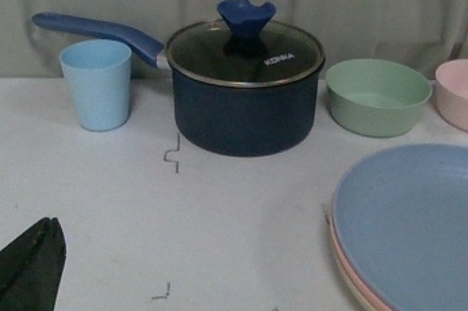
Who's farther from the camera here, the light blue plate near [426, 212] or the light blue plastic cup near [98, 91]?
The light blue plastic cup.
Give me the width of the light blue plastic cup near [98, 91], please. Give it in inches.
Maybe 2.5 inches.
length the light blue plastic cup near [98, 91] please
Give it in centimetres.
10.1 centimetres.
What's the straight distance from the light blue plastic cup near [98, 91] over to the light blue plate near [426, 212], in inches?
13.4 inches
